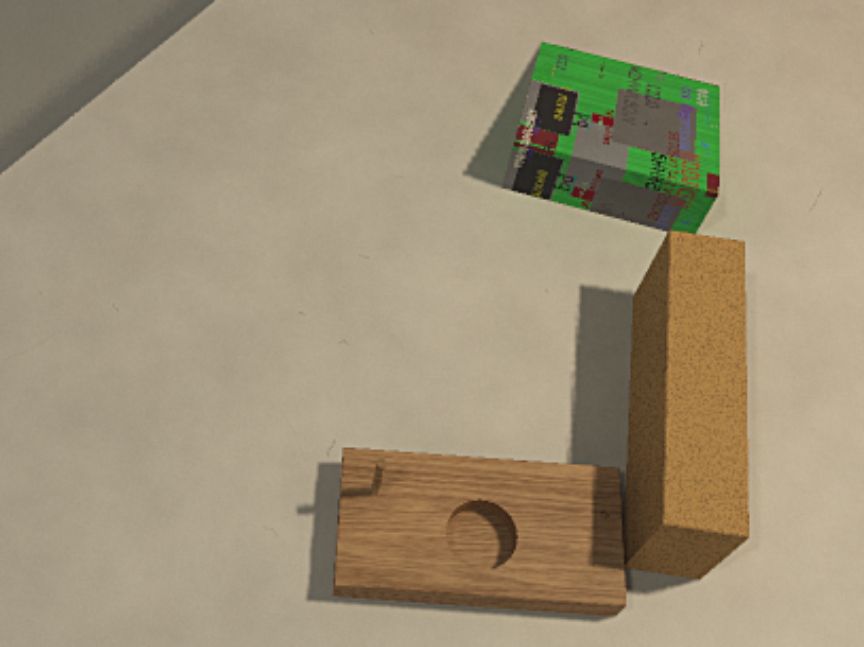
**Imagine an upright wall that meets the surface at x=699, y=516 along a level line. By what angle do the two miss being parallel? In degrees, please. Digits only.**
89

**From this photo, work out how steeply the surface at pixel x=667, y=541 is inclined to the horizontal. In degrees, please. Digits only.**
90

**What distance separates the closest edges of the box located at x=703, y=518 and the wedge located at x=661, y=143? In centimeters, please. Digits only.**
4.7

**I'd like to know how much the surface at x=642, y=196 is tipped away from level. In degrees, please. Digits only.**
90

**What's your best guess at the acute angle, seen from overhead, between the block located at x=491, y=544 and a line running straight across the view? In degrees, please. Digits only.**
2

